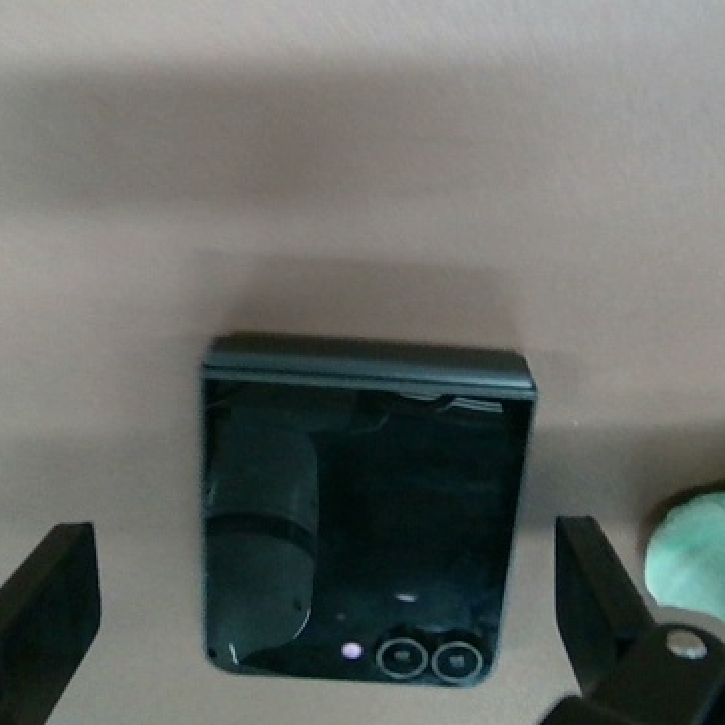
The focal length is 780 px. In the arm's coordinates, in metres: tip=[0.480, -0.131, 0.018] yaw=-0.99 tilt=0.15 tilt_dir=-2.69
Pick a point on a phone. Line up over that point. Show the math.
Phone: pixel (364, 509)
Spot straight below the gripper: (328, 518)
Offset right in the image ≈ 0.007 m
Offset up in the image ≈ 0.002 m
Image right, in the arm's axes = (cos(yaw), sin(yaw)) = (cos(-0.99), sin(-0.99)) = (0.549, -0.836)
Image up, in the arm's axes = (-sin(yaw), cos(yaw)) = (0.836, 0.549)
Move = offset right × image right + offset up × image up = 0.007 × (0.549, -0.836) + 0.002 × (0.836, 0.549) = (0.006, -0.005) m
Goal = tip + move = (0.480, -0.131) + (0.006, -0.005) = (0.486, -0.136) m
Length of the move = √(0.006² + (-0.005)²) = 0.008 m
Already lined up (within 0.02 m)? 0.008 < 0.02, so yes
